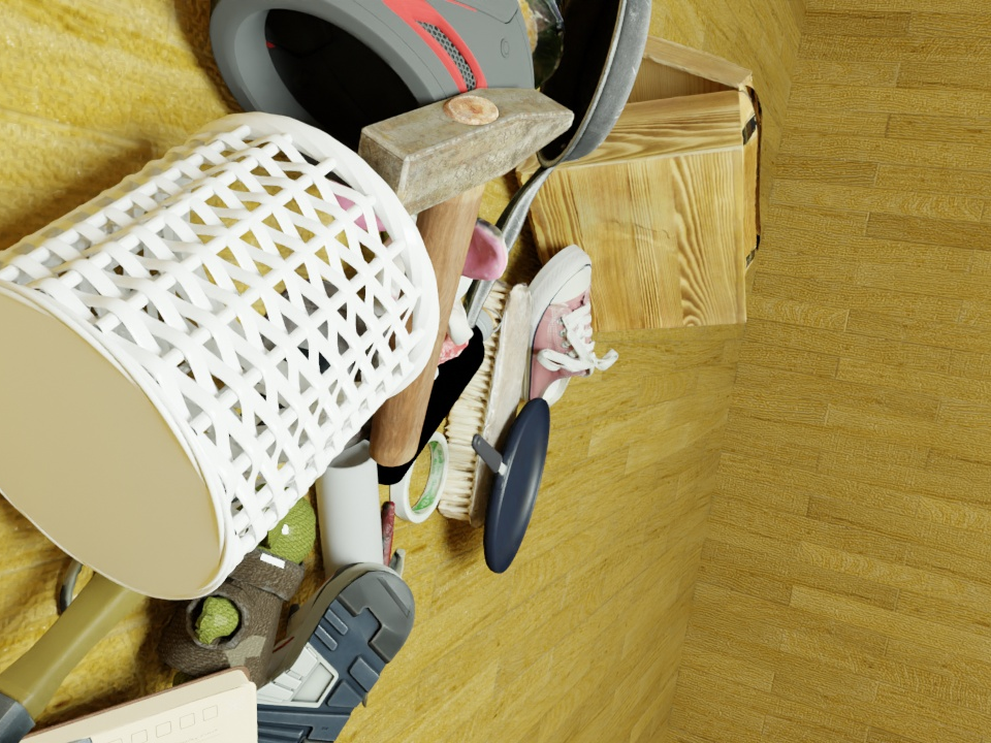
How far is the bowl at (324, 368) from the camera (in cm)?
73.5
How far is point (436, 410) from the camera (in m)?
0.86
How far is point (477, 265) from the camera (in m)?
0.72
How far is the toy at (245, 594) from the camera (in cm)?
65.7
